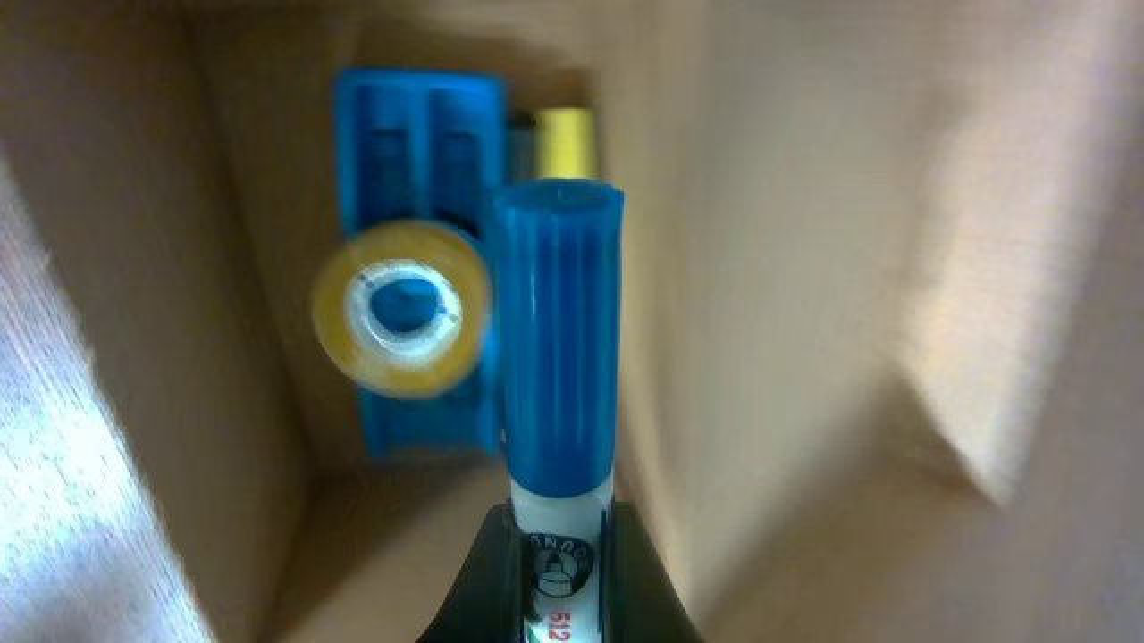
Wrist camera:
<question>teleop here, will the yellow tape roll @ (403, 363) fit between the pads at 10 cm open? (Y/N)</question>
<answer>Y.</answer>
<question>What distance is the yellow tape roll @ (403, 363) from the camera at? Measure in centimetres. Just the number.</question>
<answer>19.5</answer>
